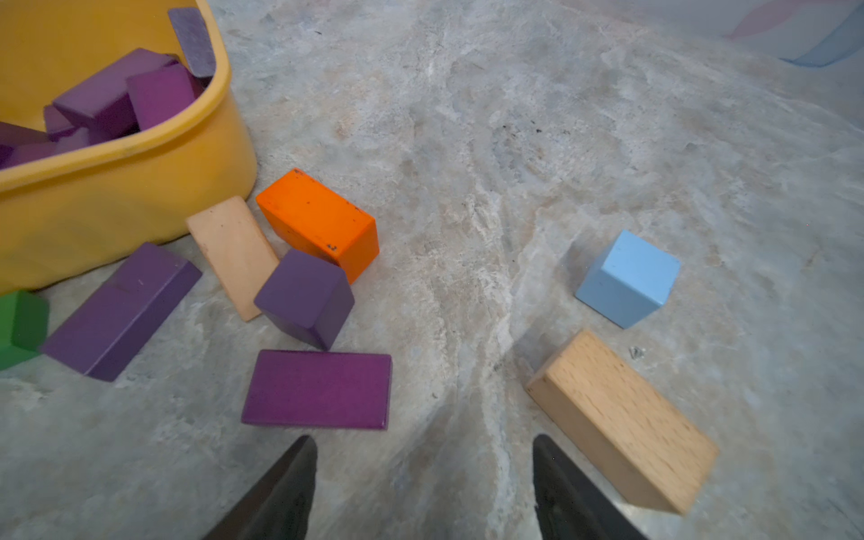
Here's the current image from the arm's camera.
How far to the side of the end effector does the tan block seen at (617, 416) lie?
right: 7.2 cm

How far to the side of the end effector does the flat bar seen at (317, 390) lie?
left: 4.6 cm

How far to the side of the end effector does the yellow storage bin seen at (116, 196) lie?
left: 13.9 cm

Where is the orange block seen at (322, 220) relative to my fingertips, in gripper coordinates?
left: 5.2 cm, up: 4.2 cm, forward: 8.5 cm

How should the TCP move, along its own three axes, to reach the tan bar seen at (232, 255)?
left: 10.1 cm, up: 2.5 cm, forward: 8.3 cm

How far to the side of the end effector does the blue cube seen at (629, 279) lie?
right: 9.6 cm

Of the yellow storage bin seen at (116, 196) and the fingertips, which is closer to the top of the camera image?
the yellow storage bin seen at (116, 196)

